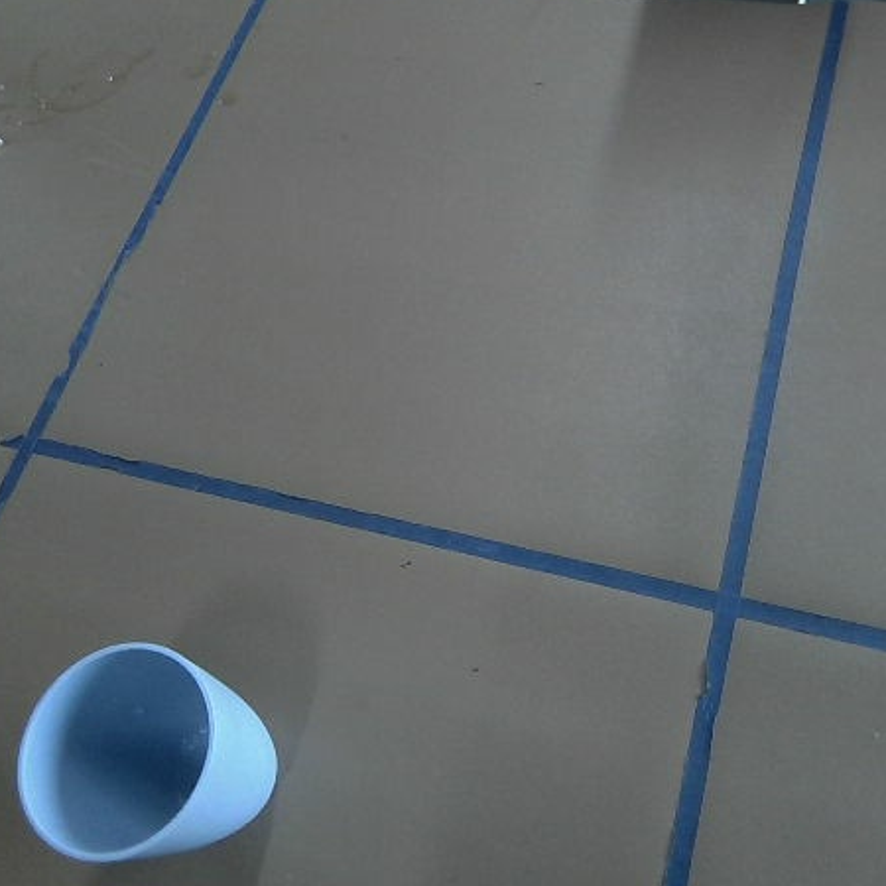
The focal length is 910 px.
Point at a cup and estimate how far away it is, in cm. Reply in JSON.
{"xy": [148, 760], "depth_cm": 42.8}
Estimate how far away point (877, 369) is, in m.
0.475
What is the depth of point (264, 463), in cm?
50.1
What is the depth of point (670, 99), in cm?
56.8
